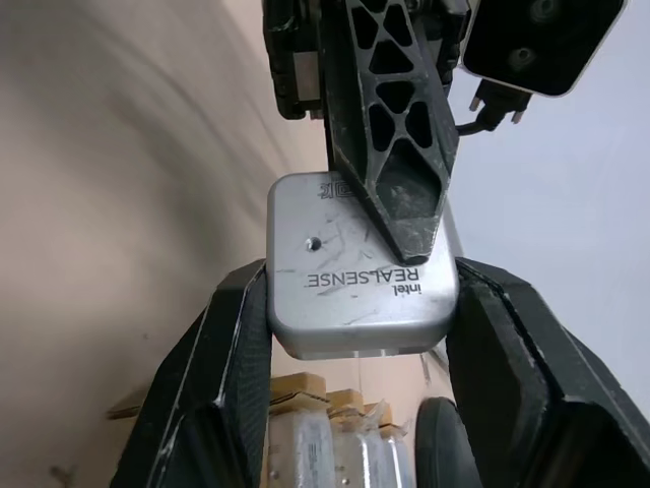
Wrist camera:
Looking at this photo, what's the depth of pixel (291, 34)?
Around 11.7 cm.
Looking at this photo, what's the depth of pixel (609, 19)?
Around 12.8 cm.
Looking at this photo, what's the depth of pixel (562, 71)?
Around 13.8 cm.
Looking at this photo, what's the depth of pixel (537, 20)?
Around 13.2 cm.
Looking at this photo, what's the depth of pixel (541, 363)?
Around 6.1 cm.
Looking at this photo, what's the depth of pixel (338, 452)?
Around 17.4 cm.
